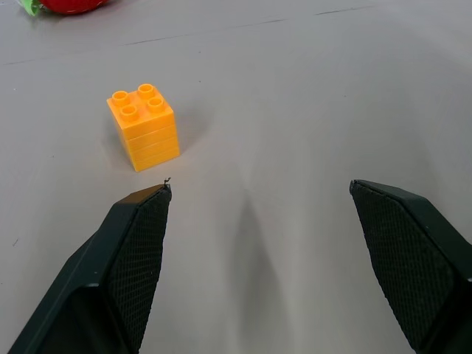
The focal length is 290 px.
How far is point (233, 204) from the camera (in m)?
0.176
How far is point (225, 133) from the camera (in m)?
0.219
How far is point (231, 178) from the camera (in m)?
0.190
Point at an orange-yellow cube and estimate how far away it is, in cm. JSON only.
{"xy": [143, 127], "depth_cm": 17.1}
